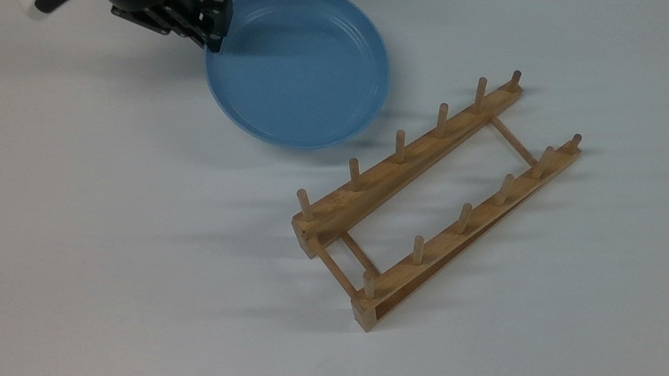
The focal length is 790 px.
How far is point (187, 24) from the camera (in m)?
0.768
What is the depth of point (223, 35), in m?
0.826
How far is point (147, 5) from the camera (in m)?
0.706
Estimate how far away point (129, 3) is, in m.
0.700
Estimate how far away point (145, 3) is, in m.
0.702
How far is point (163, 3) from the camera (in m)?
0.740
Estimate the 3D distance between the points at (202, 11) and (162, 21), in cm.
4.2
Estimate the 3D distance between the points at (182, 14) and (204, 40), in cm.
6.2
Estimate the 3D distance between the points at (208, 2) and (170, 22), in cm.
5.7
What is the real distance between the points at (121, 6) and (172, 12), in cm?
5.0
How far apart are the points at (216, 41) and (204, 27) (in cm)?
2.9
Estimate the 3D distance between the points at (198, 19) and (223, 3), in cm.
6.6
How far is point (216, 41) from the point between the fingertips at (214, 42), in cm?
2.4
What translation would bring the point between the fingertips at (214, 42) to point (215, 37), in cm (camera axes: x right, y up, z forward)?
0.8, 0.3, -2.7
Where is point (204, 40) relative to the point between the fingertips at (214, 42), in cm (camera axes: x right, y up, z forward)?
-0.3, 0.0, -2.8
